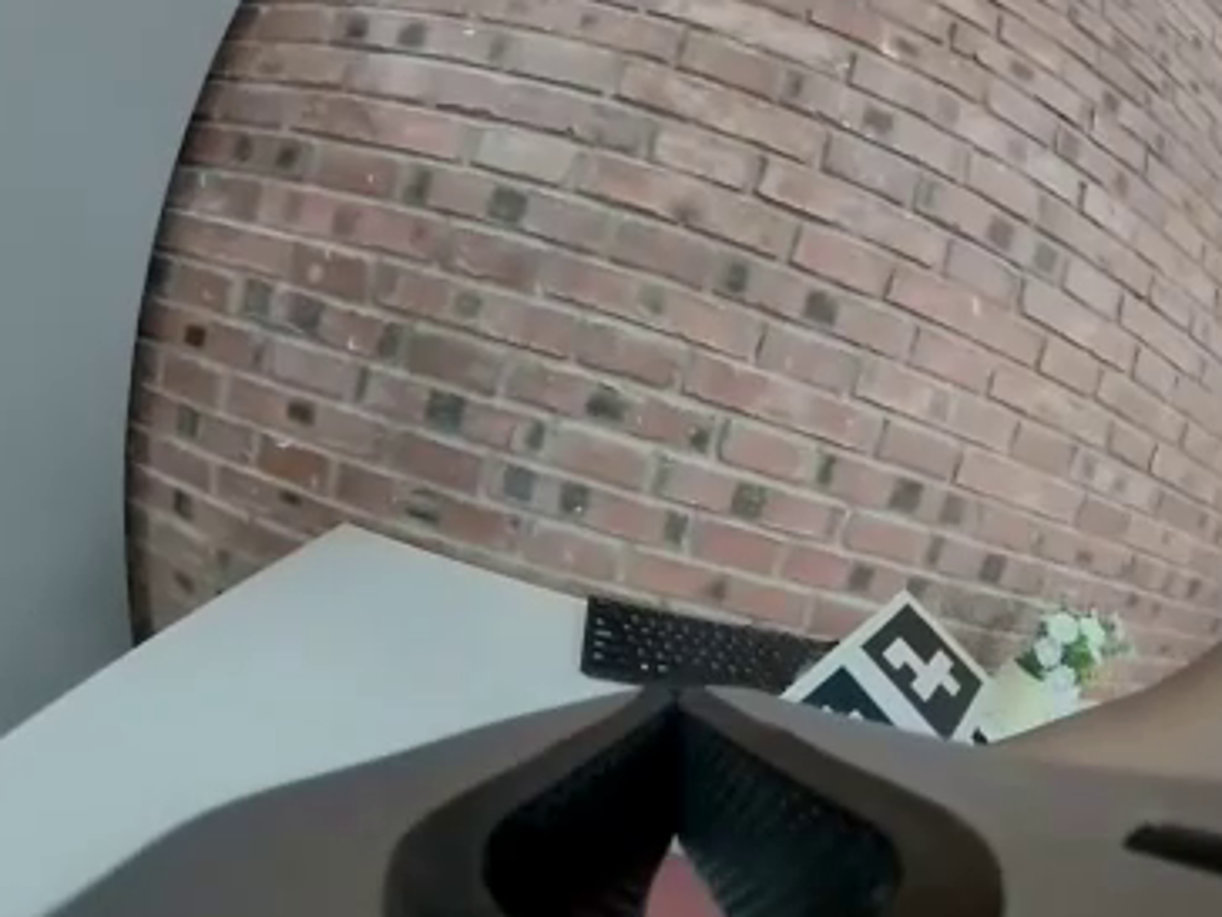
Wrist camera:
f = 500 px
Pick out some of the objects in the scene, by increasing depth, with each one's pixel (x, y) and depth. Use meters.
white flower bouquet: [1069, 646]; 0.468 m
black keyboard: [622, 639]; 0.478 m

